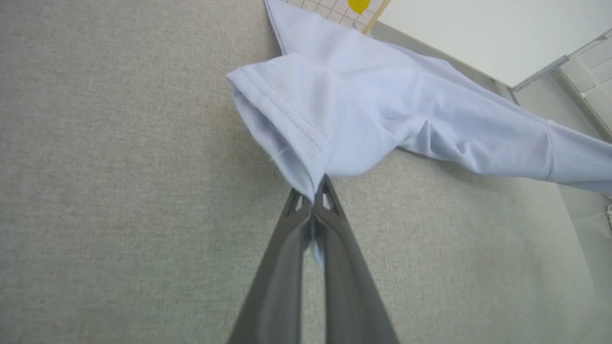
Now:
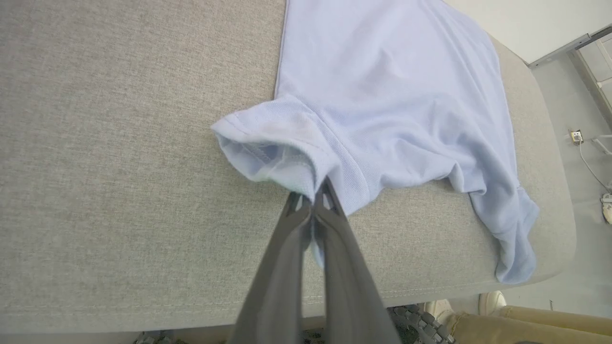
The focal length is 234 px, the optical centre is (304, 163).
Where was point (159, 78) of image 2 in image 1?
[83, 277]
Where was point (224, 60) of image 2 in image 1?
[168, 229]
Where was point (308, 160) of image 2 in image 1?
moved
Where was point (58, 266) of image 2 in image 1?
out of view
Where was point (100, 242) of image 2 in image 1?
out of view
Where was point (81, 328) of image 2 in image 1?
out of view
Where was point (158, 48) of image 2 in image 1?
[81, 235]
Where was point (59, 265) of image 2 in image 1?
out of view
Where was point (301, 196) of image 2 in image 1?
on the gripper
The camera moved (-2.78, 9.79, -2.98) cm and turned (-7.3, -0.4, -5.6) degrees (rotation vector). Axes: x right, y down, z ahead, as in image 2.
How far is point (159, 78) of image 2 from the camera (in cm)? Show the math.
In image 1: (83, 277)
Lens distortion: too large to triangulate
Depth by eye ~ 16.6 cm
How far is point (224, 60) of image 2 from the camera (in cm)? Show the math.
In image 1: (168, 229)
Lens distortion: small
Corrected for the turn = (168, 229) rotated by (7.3, 0.4, 5.6) degrees = (169, 185)
Disparity in y = 185 - 60 = 125 px
Pixels from centre = 185 - 163 = 22 px
Depth = (focal length * move down - pixels from centre * move ahead) / disparity = (234 * 9.79 - 22 * (-2.98)) / 125 = (2290.86 - (-65.56)) / 125 = 2356.42 / 125 = 18.9 cm
